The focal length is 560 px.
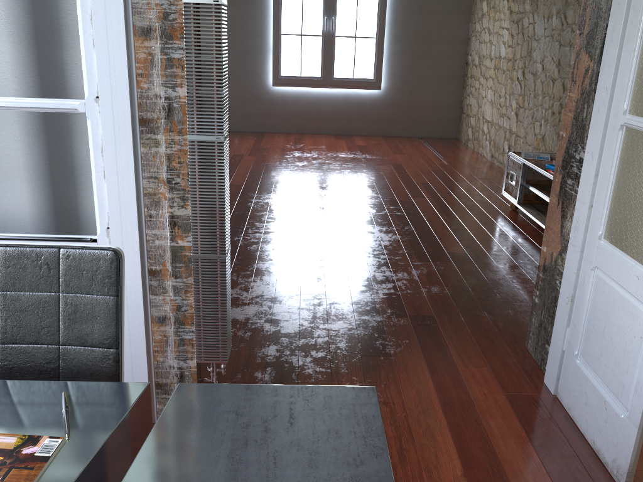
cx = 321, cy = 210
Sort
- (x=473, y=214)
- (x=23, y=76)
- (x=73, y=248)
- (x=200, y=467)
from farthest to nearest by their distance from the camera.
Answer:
(x=473, y=214)
(x=23, y=76)
(x=73, y=248)
(x=200, y=467)

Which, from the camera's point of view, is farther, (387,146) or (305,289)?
(387,146)

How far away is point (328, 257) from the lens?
3699 millimetres

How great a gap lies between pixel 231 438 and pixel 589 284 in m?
1.57

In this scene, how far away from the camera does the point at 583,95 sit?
220cm

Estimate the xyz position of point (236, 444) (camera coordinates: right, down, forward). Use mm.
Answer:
(-160, 442, 1049)

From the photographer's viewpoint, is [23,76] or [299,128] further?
[299,128]

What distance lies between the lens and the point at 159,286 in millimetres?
1898

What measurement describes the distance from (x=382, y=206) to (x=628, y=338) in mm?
3079

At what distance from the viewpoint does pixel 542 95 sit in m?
5.45

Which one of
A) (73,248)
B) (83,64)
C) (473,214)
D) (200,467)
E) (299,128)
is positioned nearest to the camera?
(200,467)

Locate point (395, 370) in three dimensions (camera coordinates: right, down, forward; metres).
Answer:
(0.33, 0.71, 2.46)

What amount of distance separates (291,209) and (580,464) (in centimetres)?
310

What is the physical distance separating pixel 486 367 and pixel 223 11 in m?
1.87

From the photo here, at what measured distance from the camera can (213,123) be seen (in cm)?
170

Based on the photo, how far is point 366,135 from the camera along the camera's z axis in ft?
27.3

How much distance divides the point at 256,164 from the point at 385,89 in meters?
2.87

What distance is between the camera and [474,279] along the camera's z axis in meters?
3.43

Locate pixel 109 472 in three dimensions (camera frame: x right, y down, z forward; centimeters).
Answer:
(-41, 51, 107)

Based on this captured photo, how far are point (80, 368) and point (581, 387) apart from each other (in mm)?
1784

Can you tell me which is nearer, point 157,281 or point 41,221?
point 157,281

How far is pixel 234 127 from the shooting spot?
8.29m

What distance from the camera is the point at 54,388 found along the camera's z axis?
3.90 ft
